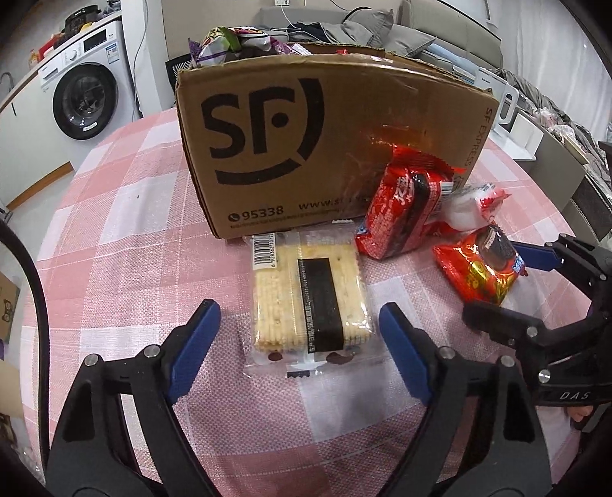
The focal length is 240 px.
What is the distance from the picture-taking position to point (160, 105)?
50.66 inches

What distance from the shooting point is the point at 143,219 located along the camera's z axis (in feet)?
0.661

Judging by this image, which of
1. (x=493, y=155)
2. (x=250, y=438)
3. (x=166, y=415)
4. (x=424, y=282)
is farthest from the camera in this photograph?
(x=493, y=155)

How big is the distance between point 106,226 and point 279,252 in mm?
206

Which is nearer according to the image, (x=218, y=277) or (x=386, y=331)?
(x=386, y=331)

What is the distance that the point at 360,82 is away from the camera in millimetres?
97

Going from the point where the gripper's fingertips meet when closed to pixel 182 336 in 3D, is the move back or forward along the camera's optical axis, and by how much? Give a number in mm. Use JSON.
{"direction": "back", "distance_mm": 55}

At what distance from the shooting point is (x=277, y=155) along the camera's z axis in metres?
0.126

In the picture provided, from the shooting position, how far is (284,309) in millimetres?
137

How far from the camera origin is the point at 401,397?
0.114m

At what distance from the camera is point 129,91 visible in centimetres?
105.6

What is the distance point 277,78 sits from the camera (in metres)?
0.091

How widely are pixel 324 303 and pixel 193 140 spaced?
0.389ft

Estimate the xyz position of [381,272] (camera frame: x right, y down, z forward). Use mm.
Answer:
(62, 24, 172)

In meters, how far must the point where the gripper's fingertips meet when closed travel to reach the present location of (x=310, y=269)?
0.028

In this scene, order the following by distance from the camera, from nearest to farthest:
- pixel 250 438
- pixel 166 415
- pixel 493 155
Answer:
1. pixel 166 415
2. pixel 250 438
3. pixel 493 155

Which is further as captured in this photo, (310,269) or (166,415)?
(310,269)

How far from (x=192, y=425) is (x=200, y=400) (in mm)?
19

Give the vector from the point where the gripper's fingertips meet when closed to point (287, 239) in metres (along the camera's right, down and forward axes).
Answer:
(-0.009, -0.036, 0.038)

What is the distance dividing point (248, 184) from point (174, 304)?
0.101 m

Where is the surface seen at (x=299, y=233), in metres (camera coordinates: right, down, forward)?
(-0.001, -0.005, 0.173)

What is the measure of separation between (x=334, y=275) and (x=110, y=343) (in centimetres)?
18.1

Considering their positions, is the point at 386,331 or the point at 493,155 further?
the point at 493,155

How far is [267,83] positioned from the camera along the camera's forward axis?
0.301ft

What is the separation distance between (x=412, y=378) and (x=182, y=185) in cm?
26.1

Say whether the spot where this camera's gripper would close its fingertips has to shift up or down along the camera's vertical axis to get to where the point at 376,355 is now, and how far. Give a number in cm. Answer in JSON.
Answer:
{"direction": "down", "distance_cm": 3.6}

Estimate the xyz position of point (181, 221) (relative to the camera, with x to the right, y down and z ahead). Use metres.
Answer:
(-0.111, -0.017, 0.199)
